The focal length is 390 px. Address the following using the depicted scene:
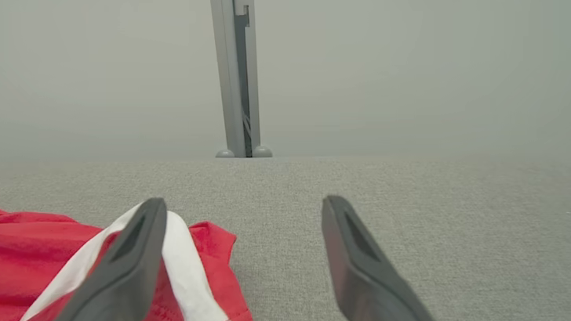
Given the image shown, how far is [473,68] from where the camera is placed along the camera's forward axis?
69.9 cm

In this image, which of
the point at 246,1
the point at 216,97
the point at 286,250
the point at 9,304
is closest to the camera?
the point at 9,304

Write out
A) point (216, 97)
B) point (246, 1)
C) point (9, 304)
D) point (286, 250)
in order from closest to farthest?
point (9, 304) → point (286, 250) → point (246, 1) → point (216, 97)

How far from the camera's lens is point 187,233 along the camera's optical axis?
21.1 cm

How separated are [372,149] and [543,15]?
13.31 inches

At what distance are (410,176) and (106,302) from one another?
1.251 feet

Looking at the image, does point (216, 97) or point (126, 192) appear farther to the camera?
point (216, 97)

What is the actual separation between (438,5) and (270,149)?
37.5 cm

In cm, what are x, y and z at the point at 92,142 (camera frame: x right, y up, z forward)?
(-39.4, 3.7, 74.8)

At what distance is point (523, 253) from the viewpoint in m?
0.303

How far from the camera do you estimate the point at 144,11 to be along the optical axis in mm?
640

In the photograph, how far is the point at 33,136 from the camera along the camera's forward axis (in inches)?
29.07

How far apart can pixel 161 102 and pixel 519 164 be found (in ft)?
1.857

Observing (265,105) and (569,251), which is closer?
(569,251)

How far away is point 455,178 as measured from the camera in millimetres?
412

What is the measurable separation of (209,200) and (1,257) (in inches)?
6.82

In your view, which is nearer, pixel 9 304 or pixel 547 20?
pixel 9 304

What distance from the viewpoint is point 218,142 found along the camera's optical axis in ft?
2.491

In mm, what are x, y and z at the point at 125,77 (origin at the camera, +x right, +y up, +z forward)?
(-296, 155, 689)

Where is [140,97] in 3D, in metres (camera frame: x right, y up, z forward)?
(-0.275, 0.120, 0.708)

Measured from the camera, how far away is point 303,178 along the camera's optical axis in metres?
0.403

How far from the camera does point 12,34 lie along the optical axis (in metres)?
0.645

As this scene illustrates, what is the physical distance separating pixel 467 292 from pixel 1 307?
0.995ft
